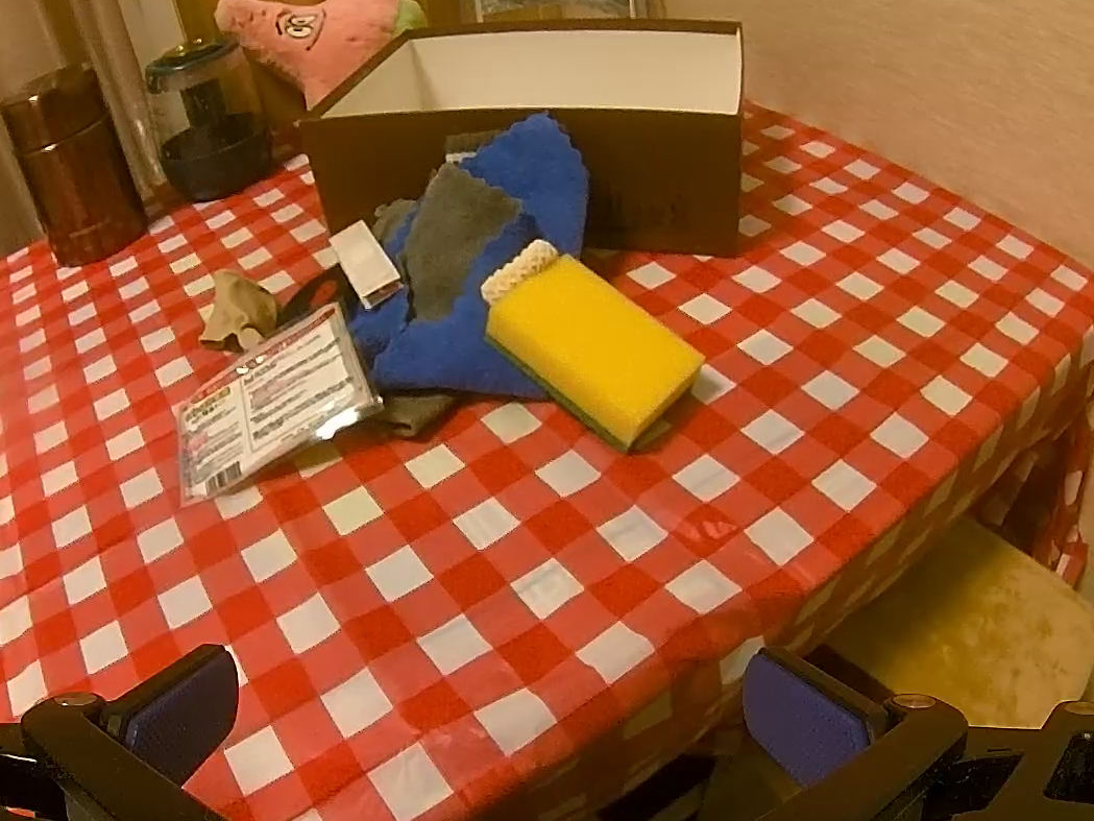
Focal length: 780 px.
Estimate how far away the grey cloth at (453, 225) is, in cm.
53.0
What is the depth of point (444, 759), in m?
0.32
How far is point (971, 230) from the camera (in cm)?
54.3
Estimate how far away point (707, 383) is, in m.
0.47
